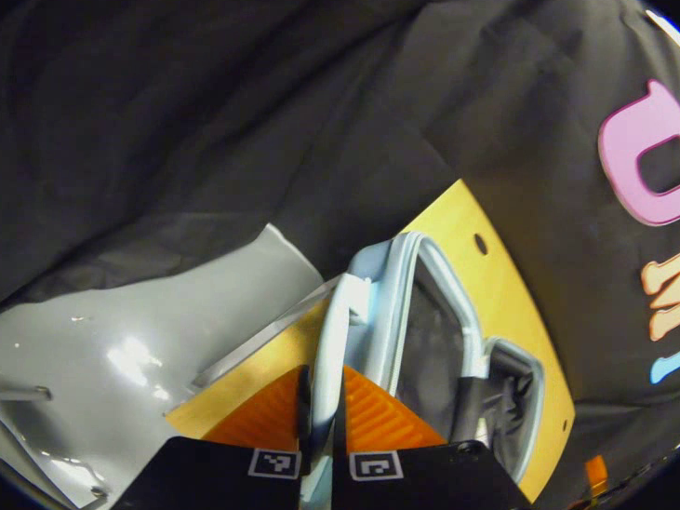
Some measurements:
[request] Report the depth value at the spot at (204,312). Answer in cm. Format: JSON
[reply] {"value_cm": 88.9}
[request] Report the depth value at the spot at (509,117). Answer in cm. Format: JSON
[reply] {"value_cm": 52.0}
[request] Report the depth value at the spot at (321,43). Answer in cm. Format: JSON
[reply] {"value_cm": 37.1}
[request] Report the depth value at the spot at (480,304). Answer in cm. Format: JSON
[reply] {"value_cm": 50.6}
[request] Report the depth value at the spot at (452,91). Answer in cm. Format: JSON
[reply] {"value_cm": 54.9}
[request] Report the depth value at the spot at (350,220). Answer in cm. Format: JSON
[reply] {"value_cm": 92.3}
